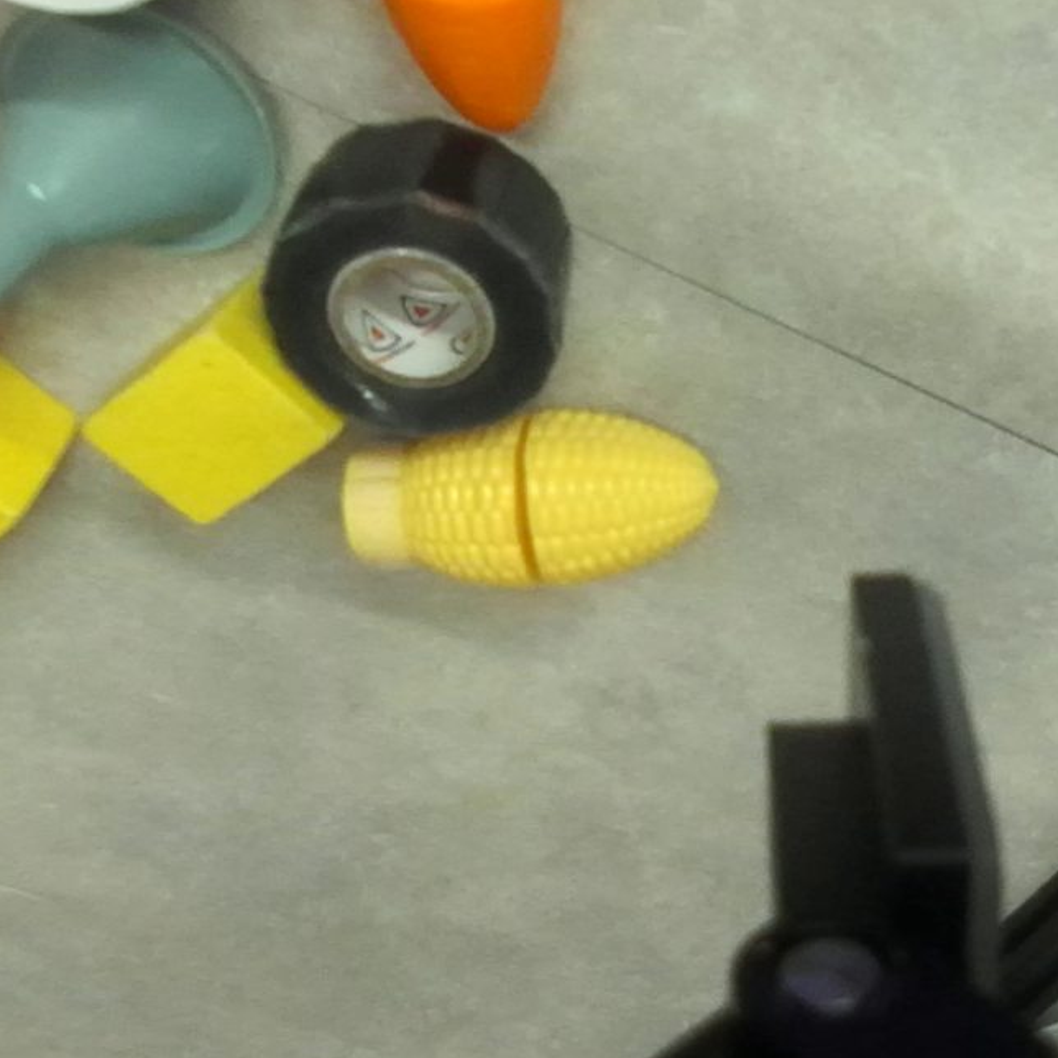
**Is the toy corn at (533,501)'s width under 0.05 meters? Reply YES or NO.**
YES

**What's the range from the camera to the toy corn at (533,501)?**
0.367 meters

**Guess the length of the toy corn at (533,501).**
0.081 meters

